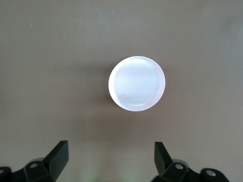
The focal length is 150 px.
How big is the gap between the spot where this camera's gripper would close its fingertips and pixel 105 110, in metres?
0.360

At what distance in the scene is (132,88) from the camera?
1.632 feet

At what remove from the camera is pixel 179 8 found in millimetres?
432

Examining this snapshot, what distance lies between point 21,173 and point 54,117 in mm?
451

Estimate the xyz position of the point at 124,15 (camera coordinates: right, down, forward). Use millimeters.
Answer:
(7, -225, 432)

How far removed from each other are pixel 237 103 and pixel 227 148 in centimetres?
19.7

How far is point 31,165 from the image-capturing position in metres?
0.110

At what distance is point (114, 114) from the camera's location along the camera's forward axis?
527mm

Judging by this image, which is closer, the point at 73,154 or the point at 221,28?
the point at 221,28

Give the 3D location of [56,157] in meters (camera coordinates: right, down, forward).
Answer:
(-0.055, 0.055, 0.121)

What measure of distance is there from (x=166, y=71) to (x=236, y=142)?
16.91 inches

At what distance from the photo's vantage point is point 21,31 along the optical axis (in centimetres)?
43.2

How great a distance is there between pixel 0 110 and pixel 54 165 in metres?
0.529

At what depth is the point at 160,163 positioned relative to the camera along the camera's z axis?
0.416 ft

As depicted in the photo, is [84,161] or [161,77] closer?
[161,77]

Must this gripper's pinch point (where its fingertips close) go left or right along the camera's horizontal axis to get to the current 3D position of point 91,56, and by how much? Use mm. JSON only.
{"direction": "left", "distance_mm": 87}

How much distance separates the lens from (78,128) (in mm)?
537

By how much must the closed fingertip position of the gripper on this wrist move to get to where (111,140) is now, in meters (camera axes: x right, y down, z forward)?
(-0.031, 0.125, 0.395)

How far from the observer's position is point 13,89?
0.483 metres

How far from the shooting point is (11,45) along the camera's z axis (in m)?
0.443

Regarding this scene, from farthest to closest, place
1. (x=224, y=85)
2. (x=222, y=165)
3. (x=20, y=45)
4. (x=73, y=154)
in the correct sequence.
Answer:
(x=222, y=165)
(x=73, y=154)
(x=224, y=85)
(x=20, y=45)

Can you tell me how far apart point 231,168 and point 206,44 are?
0.549 m

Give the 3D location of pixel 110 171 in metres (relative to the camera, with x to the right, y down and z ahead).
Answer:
(-0.049, 0.329, 0.603)

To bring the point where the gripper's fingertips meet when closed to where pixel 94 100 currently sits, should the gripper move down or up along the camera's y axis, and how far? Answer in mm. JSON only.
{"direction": "up", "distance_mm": 29}

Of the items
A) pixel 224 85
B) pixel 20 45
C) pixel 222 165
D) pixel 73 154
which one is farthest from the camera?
pixel 222 165

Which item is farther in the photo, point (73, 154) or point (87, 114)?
point (73, 154)

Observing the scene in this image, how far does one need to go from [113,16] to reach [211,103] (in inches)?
17.77
